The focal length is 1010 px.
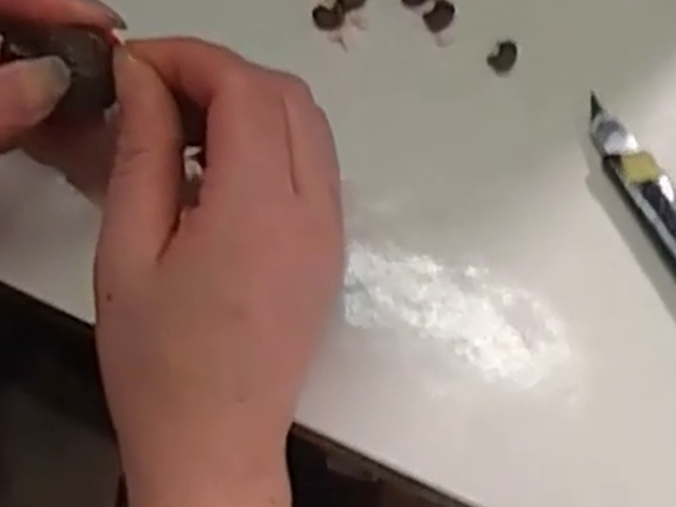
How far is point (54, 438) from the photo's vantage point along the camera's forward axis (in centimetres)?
42.8

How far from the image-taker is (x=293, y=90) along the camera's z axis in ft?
0.983

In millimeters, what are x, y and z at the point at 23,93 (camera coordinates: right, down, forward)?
(-92, -47, 302)

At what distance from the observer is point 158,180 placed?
298 mm

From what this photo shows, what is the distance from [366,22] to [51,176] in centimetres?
12.6

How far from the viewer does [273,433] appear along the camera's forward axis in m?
0.298

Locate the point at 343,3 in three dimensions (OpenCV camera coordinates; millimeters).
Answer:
(2, -92, 372)

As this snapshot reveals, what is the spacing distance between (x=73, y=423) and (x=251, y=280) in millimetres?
190

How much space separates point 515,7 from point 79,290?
18.5 centimetres

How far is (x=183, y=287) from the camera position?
0.916 feet

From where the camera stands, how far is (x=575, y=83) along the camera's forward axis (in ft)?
1.173

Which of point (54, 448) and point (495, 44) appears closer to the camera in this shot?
point (495, 44)

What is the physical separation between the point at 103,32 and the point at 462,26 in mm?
131

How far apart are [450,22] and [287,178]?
115mm

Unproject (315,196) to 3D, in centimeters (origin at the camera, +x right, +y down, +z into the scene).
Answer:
(-0.6, -1.7, 29.7)

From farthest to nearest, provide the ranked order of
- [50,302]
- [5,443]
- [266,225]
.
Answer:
[5,443], [50,302], [266,225]

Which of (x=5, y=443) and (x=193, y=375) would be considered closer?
(x=193, y=375)

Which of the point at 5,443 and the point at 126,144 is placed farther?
the point at 5,443

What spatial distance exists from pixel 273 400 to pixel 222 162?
7.1 cm

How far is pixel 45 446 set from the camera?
42.7 cm

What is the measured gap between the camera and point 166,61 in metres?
0.294

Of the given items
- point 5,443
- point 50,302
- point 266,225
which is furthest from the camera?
point 5,443

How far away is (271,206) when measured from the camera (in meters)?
0.283
